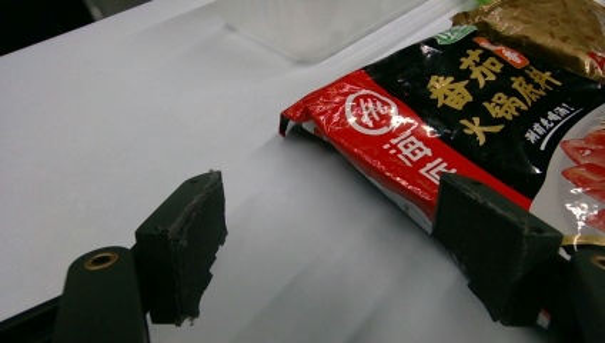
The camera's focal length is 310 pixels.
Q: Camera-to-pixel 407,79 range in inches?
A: 6.8 in.
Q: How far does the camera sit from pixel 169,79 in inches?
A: 9.5 in.
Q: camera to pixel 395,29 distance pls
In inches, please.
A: 10.7 in.
